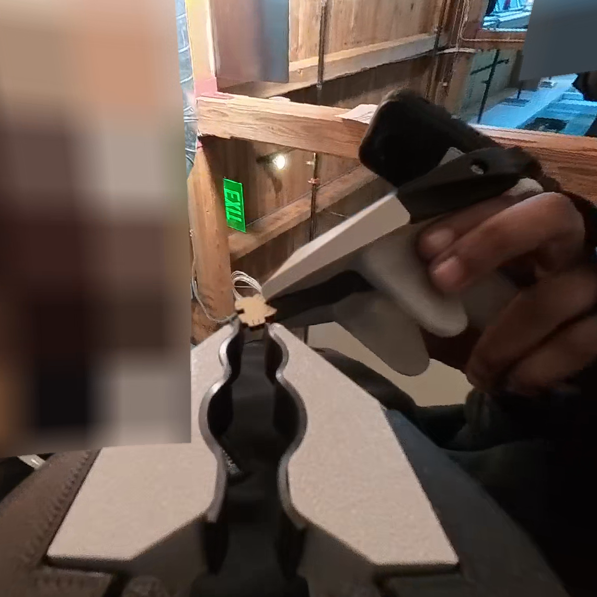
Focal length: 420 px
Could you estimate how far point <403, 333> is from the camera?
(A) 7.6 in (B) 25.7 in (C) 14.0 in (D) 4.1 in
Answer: (A) 7.6 in
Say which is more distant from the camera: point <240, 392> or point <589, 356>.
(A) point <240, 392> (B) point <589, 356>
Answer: (A) point <240, 392>
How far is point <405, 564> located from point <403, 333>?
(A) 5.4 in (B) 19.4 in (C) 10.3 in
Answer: (A) 5.4 in
